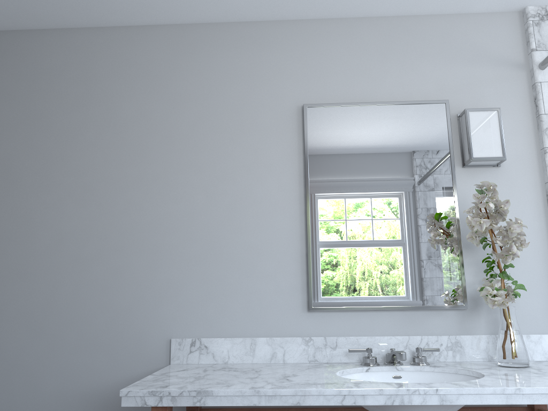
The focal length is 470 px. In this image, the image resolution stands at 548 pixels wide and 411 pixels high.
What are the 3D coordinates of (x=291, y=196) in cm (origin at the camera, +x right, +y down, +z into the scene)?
(8, -4, 224)

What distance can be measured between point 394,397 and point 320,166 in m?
1.11

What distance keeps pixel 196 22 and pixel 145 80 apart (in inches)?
15.6

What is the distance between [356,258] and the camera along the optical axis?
2.14 metres

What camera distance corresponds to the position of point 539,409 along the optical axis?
191 centimetres

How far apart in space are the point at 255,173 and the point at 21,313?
4.12 feet

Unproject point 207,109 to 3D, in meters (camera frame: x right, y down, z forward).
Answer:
(-0.33, -0.47, 2.34)

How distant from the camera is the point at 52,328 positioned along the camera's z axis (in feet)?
7.09

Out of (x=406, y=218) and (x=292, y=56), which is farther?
(x=292, y=56)

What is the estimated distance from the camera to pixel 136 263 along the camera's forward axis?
86.8 inches

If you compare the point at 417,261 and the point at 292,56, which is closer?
the point at 417,261

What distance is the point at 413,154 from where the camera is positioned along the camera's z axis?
222 centimetres

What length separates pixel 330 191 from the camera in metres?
2.21

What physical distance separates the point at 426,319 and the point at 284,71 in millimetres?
1351

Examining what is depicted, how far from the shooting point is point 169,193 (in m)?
2.26

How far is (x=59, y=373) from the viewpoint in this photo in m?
2.12

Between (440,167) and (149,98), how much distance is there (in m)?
1.45

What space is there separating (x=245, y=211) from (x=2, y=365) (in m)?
1.29

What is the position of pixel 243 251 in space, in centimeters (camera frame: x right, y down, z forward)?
(-14, 21, 219)

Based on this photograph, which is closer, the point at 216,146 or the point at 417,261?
the point at 417,261

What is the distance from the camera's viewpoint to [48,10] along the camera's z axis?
2.32 meters
